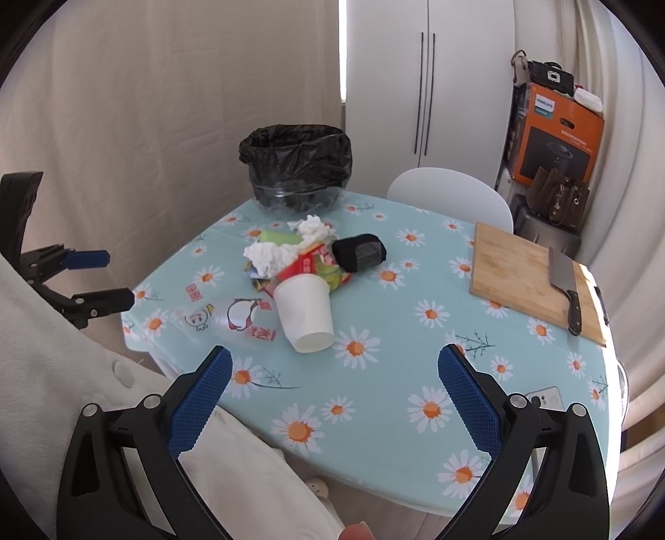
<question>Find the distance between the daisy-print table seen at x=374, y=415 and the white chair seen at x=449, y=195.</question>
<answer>About 62.5 cm.</answer>
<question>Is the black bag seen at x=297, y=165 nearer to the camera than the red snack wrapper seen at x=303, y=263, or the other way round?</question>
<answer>The red snack wrapper, I think.</answer>
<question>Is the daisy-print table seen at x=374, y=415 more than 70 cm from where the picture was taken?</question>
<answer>no</answer>
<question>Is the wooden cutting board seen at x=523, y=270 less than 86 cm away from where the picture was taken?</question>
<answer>yes</answer>
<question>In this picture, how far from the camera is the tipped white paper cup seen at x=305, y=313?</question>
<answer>I'd estimate 31.5 cm.</answer>
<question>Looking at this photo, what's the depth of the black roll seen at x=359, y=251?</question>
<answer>Approximately 41.8 cm.</answer>
